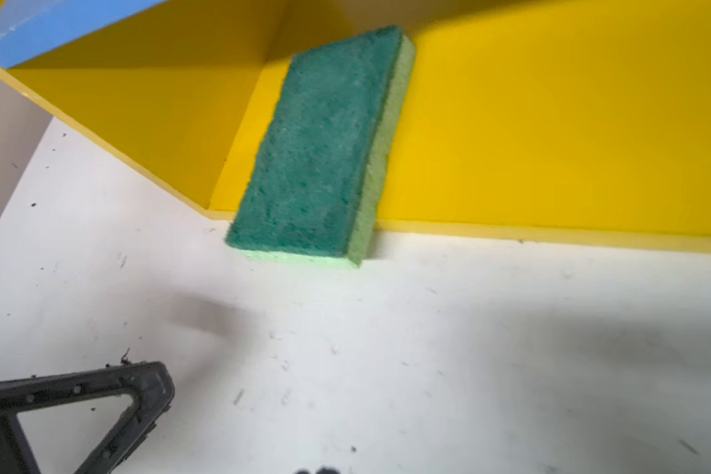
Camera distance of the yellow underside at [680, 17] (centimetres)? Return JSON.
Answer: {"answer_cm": 16.3}
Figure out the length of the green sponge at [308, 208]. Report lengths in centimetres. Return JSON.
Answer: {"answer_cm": 11.5}
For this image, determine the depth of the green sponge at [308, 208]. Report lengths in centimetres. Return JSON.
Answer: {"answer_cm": 20.3}
